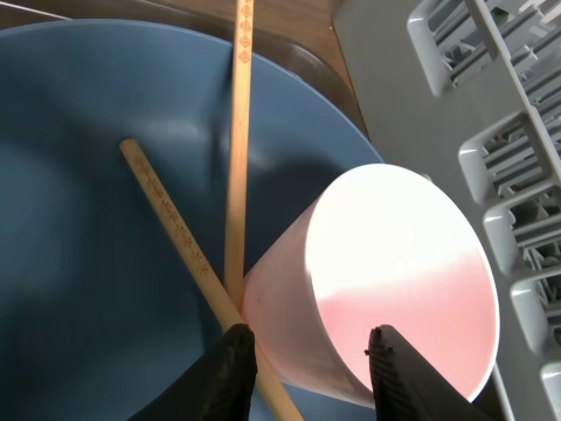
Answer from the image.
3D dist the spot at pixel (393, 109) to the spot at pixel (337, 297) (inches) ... 6
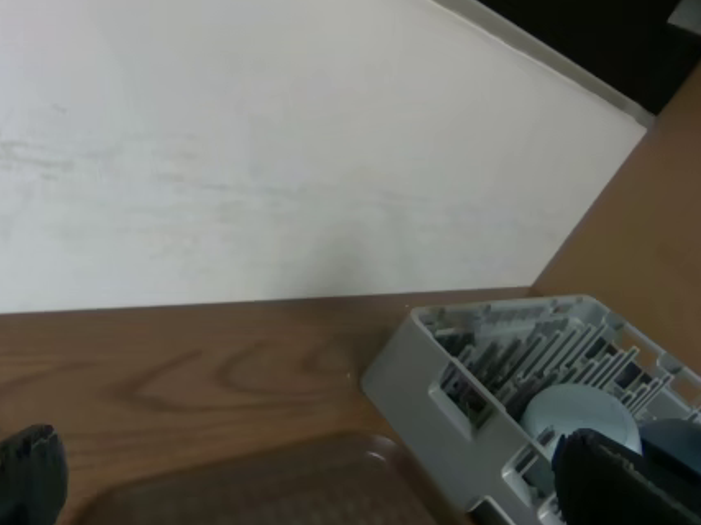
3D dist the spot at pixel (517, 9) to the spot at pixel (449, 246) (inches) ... 13
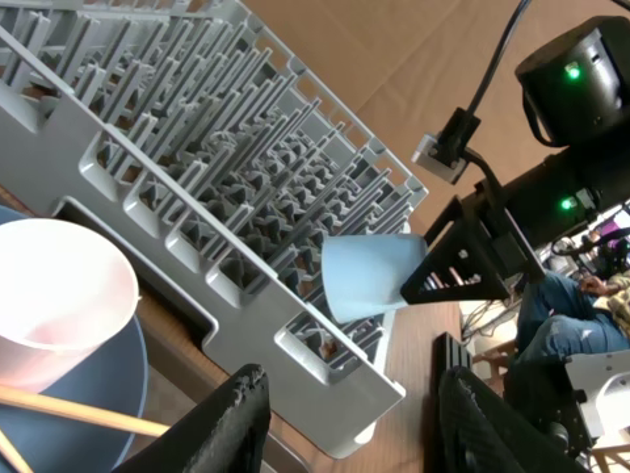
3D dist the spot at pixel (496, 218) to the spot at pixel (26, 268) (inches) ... 11
